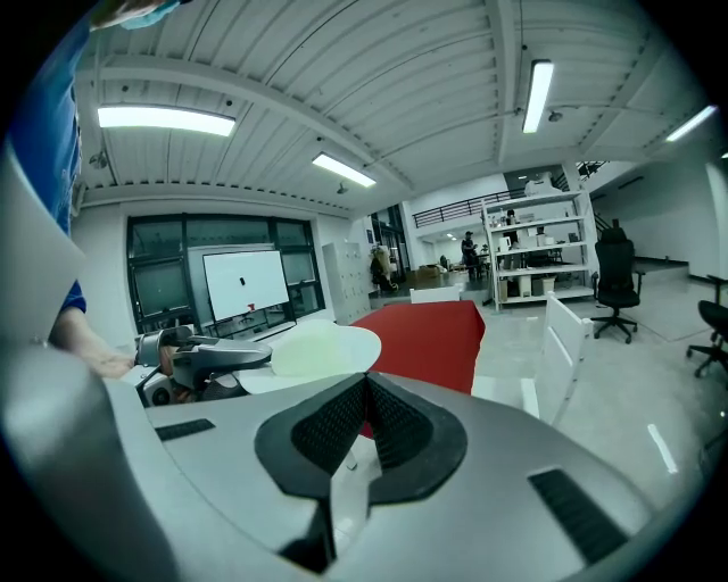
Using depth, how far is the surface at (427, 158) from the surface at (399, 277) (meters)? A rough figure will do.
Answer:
3.6 m
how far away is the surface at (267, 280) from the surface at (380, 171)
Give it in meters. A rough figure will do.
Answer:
2.5 m
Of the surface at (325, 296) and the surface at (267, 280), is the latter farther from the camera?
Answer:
No
